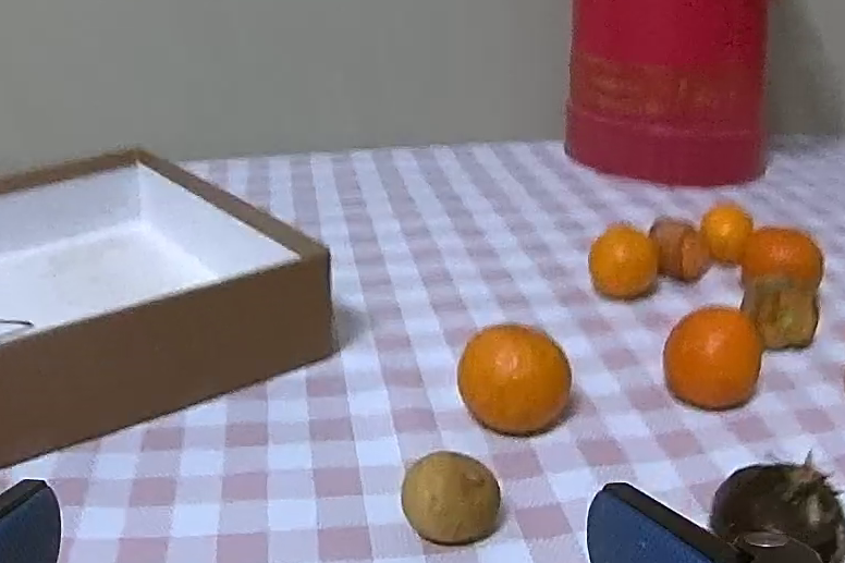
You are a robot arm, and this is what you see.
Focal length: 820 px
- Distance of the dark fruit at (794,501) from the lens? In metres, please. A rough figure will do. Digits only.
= 0.19
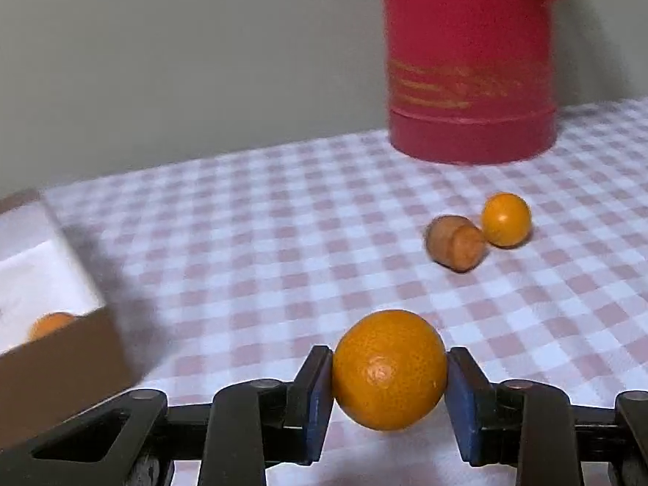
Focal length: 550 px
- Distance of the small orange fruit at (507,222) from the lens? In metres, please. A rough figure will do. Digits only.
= 0.31
